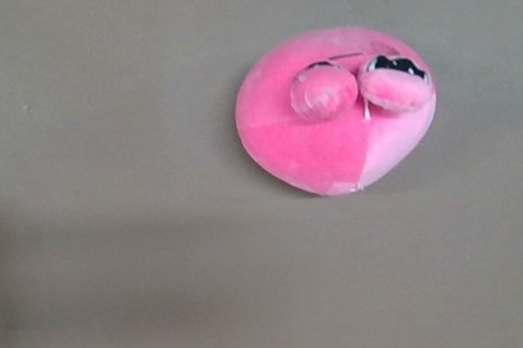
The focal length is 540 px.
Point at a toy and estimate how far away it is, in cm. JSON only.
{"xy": [336, 105], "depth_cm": 40.0}
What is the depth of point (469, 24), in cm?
56.0
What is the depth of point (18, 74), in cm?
59.9
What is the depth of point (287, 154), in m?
0.486
